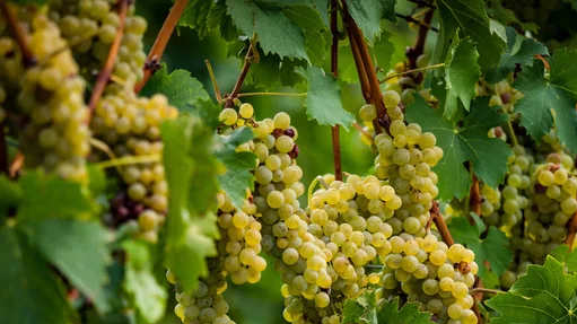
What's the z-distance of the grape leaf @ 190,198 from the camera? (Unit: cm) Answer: 100.7
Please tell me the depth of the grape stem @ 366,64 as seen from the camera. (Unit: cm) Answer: 128.6
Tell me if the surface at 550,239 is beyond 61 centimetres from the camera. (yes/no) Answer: Yes.
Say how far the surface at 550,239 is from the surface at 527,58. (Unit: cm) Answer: 18.9
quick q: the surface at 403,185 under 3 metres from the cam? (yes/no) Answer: Yes.
